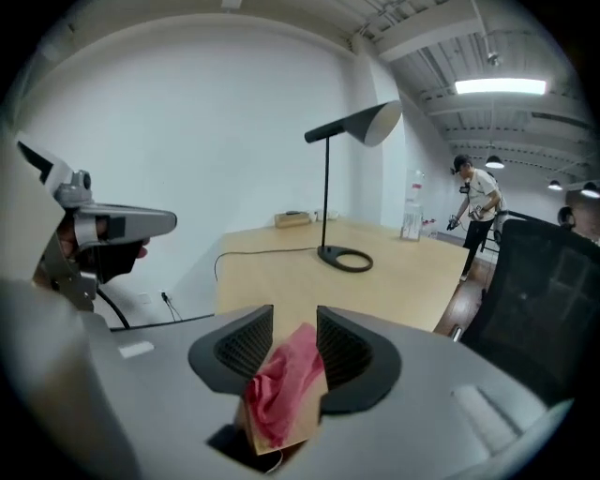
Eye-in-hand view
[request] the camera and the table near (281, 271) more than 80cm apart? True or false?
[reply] False
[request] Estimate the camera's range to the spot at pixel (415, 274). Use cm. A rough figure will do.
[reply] 35cm
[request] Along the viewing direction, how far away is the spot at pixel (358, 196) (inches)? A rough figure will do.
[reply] 54in
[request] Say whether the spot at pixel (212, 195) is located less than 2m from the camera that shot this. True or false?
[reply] True
